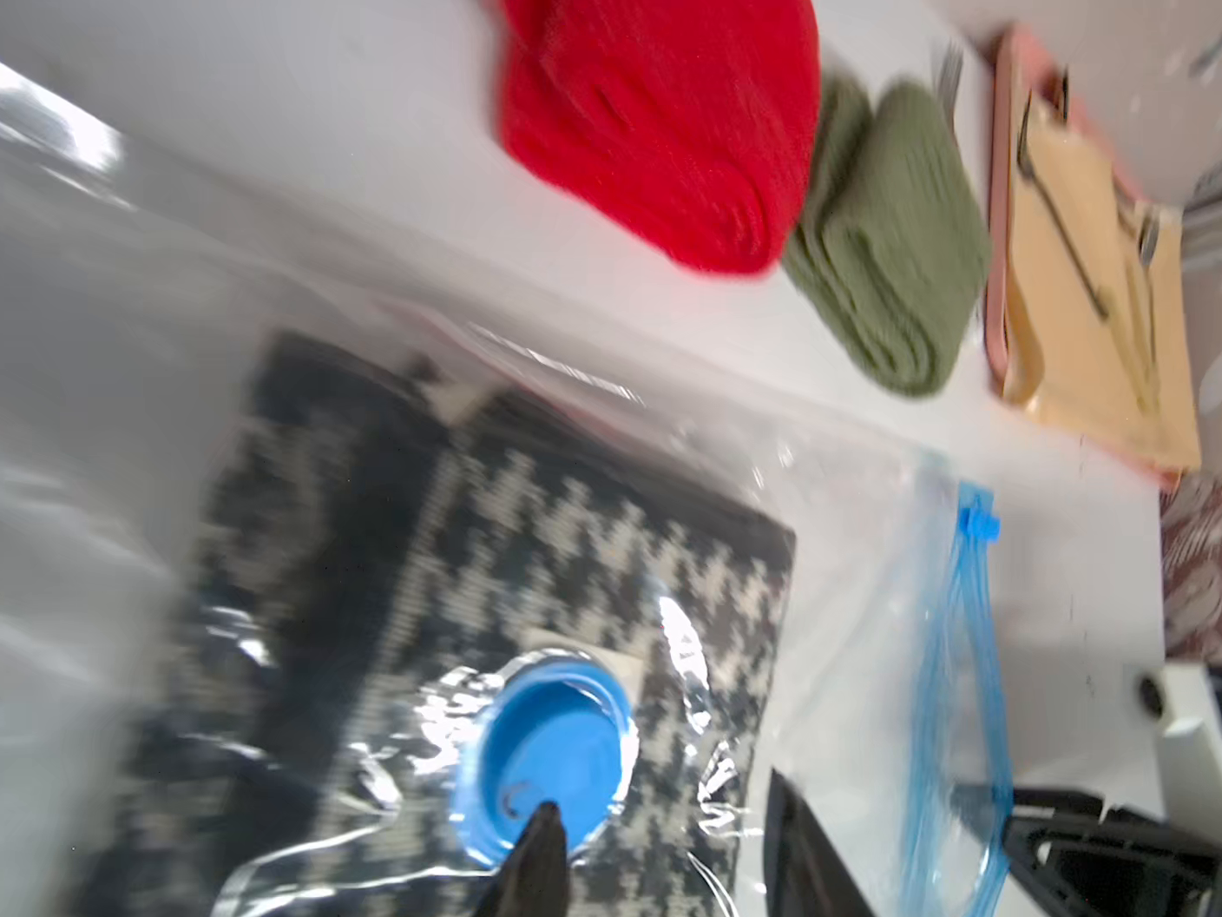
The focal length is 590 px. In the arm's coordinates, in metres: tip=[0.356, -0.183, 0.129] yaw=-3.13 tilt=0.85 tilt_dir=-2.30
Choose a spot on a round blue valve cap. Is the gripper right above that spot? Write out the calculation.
Round blue valve cap: at (550, 756)
Spot straight below the gripper: (501, 726)
Gap right in the image ≈ 0.014 m
Gap up in the image ≈ -0.010 m
Image right, in the arm's axes = (cos(yaw), sin(yaw)) = (cos(-3.13), sin(-3.13)) = (-1.000, -0.012)
Image up, in the arm's axes = (-sin(yaw), cos(yaw)) = (0.012, -1.000)
Move = gap right * image right + gap up * image up = 0.014 * (-1.000, -0.012) + (-0.010) * (0.012, -1.000) = (-0.014, 0.010) m
Target = tip + move = (0.356, -0.183) + (-0.014, 0.010) = (0.342, -0.173) m
Distance to move = sqrt((-0.014)^2 + 0.010^2) = 0.017 m
Lined up (within 0.02 m)? 0.017 < 0.02, so yes
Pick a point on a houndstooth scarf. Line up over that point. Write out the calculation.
Houndstooth scarf: at (560, 538)
Spot straight below the gripper: (501, 726)
Gap right in the image ≈ 0.015 m
Gap up in the image ≈ 0.045 m
Image right, in the arm's axes = (cos(yaw), sin(yaw)) = (cos(-3.13), sin(-3.13)) = (-1.000, -0.012)
Image up, in the arm's axes = (-sin(yaw), cos(yaw)) = (0.012, -1.000)
Move = gap right * image right + gap up * image up = 0.015 * (-1.000, -0.012) + 0.045 * (0.012, -1.000) = (-0.014, -0.045) m
Target = tip + move = (0.356, -0.183) + (-0.014, -0.045) = (0.342, -0.228) m
Distance to move = sqrt((-0.014)^2 + (-0.045)^2) = 0.047 m
Lined up before moving (within 0.02 m)? 0.047 >= 0.02, so no
